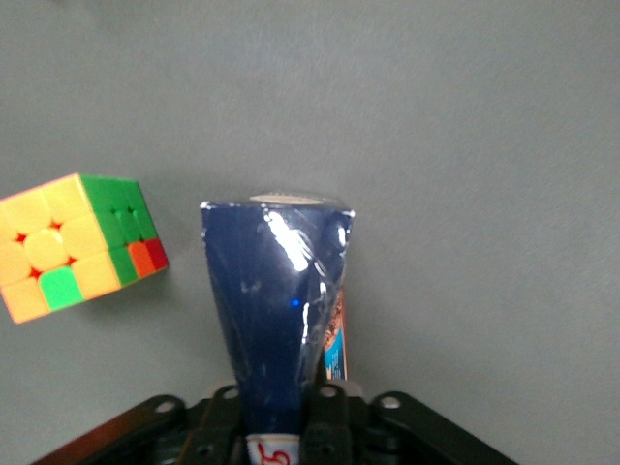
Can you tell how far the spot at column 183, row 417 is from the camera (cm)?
10.8 cm.
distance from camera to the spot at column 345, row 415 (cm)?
Approximately 10.1 cm.
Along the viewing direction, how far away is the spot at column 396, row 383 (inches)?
The spot at column 396, row 383 sits about 9.9 in away.
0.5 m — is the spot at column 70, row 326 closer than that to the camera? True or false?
True.
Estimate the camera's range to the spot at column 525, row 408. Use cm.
About 25.1 cm from the camera.
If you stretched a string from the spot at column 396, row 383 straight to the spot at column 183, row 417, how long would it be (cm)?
That's roughly 17.7 cm.
